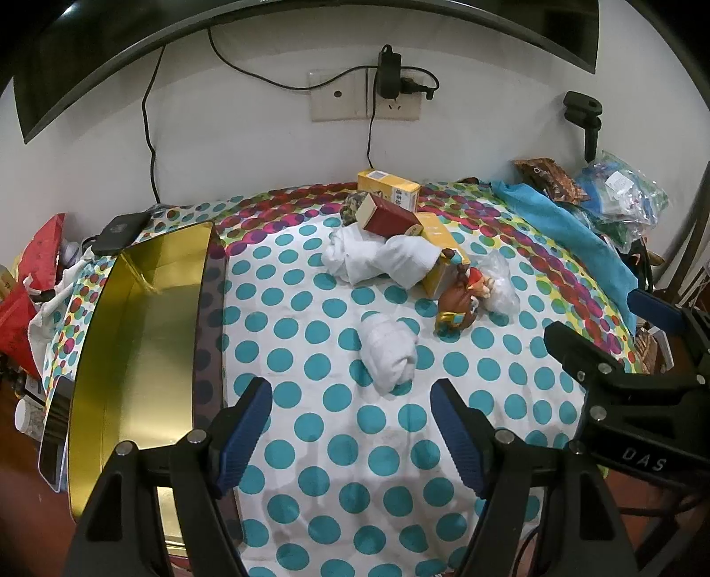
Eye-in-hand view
closer: point x=449, y=274 or point x=190, y=414 = point x=190, y=414
point x=187, y=129 depth (mm) = 314
point x=298, y=175 camera range (mm) = 423
point x=542, y=250 depth value (mm) = 333
point x=175, y=303 depth value (mm) = 277
point x=298, y=175 ↔ point x=449, y=274 distance (mm) = 319
lens-to-point x=186, y=397 distance (mm) = 210
